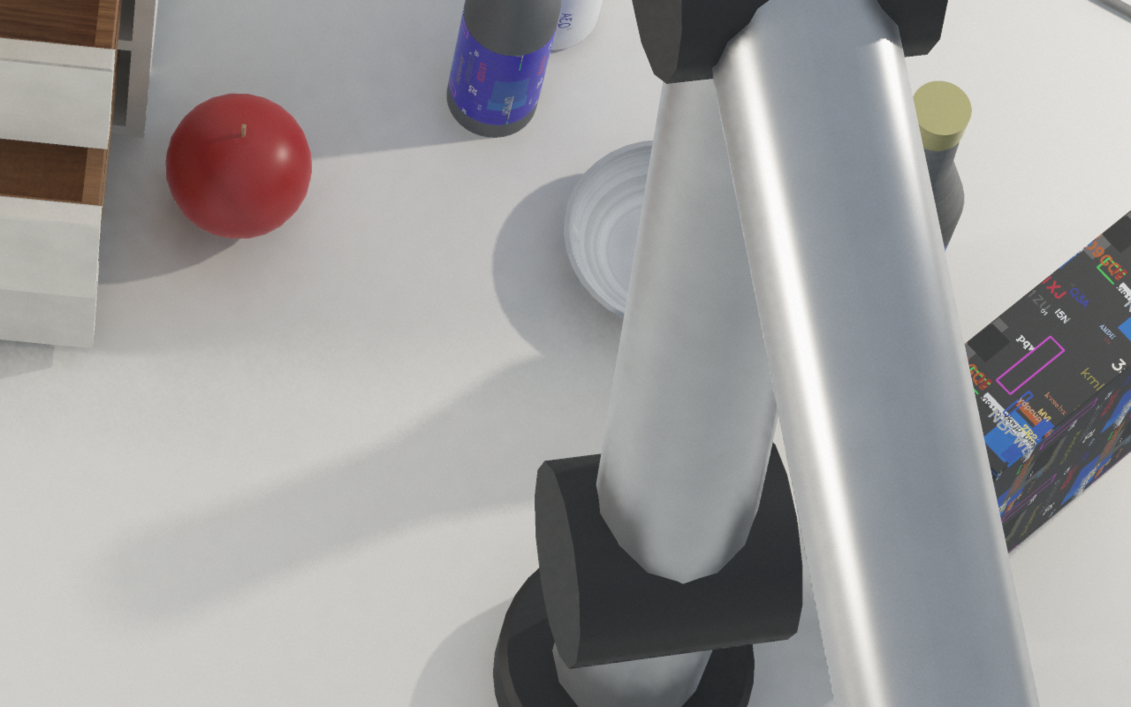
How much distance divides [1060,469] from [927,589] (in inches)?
24.65

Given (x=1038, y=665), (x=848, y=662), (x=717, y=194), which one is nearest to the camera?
(x=848, y=662)

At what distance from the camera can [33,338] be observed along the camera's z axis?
2399mm

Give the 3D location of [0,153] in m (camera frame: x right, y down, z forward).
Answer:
(-0.284, -0.100, 2.341)

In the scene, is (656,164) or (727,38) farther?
(656,164)

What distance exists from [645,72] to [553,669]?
14.46 inches

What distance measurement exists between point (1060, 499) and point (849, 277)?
675 millimetres

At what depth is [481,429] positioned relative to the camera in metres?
2.428

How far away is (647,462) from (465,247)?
1.286 feet

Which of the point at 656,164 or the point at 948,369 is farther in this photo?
the point at 656,164

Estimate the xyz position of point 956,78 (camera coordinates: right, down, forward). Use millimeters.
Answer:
(214, -151, 2550)

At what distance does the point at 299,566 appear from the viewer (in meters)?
2.383

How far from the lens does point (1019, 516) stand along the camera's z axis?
2.368 meters

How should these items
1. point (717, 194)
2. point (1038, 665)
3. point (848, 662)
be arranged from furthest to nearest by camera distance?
1. point (1038, 665)
2. point (717, 194)
3. point (848, 662)

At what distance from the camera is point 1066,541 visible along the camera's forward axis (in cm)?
244.1

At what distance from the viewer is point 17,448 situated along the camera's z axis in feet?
7.847

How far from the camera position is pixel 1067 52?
2565 millimetres

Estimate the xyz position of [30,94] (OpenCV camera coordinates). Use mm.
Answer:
(-252, -122, 2198)

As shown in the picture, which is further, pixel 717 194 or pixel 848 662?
pixel 717 194

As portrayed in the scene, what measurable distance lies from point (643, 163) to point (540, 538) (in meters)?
0.310

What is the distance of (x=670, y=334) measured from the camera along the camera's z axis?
202.2 cm

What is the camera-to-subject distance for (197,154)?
7.885 ft

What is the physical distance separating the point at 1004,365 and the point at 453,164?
376 millimetres
